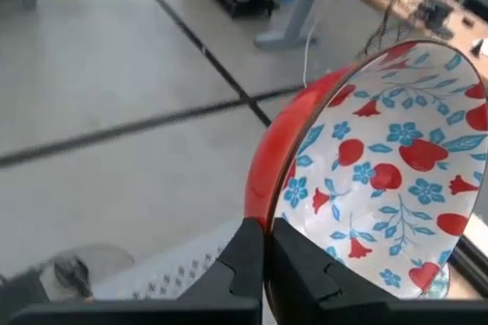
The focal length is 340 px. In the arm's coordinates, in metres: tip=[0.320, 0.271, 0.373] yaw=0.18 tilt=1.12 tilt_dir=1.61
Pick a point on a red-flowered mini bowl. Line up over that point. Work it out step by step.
Red-flowered mini bowl: pixel (370, 160)
Going straight down, the gripper lands at: (267, 236)
Error right in the image ≈ 0.060 m
Error up in the image ≈ 0.058 m
Image right, in the arm's axes = (cos(yaw), sin(yaw)) = (cos(0.18), sin(0.18)) = (0.984, 0.179)
Image up, in the arm's axes = (-sin(yaw), cos(yaw)) = (-0.179, 0.984)
Move = error right · image right + error up · image up = 0.060 · (0.984, 0.179) + 0.058 · (-0.179, 0.984) = (0.049, 0.068) m
Target = tip + move = (0.320, 0.271) + (0.049, 0.068) = (0.369, 0.339) m
Distance to move = √(0.049² + 0.068²) = 0.084 m
Lined up before the move (within 0.02 m)? 0.084 ≥ 0.02, so no
